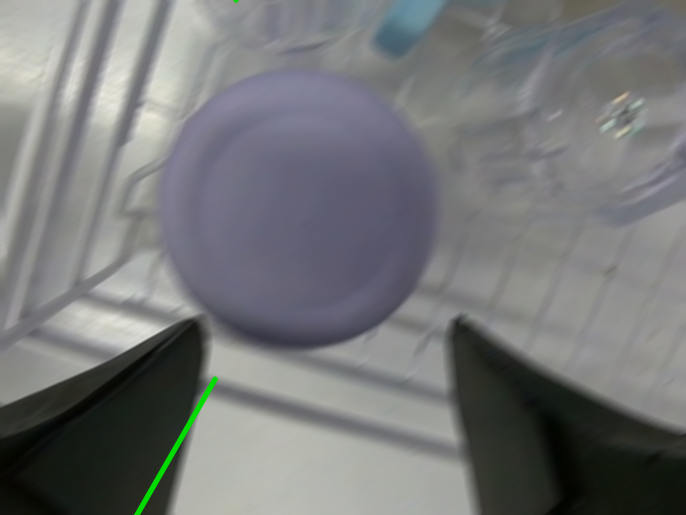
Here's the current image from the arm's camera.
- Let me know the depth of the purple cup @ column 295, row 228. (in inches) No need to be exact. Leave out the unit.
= 4
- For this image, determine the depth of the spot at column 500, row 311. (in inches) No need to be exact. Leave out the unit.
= 12
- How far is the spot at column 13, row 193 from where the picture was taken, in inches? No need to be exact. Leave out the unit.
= 10
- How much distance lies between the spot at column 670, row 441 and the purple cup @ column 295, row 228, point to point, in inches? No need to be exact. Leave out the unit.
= 3
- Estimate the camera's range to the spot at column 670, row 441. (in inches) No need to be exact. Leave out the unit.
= 3
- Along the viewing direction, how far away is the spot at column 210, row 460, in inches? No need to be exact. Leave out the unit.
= 12
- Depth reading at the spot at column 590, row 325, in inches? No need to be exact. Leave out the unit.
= 13
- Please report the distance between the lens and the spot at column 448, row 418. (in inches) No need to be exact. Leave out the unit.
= 13
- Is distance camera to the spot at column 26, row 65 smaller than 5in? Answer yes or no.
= no
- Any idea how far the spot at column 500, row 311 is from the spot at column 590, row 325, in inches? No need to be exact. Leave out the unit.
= 2
